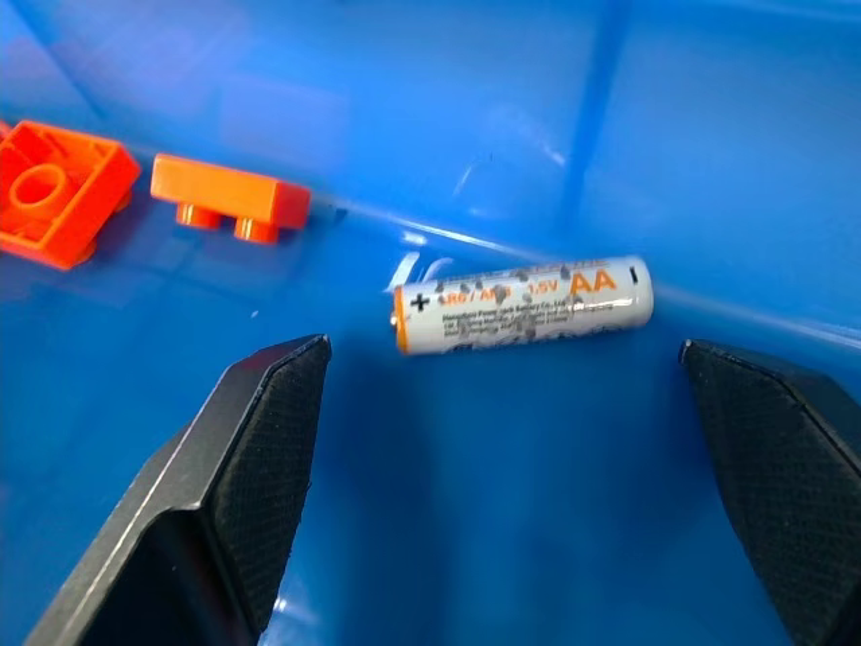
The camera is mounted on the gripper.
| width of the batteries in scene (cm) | 1.4 |
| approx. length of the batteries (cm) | 4.8 |
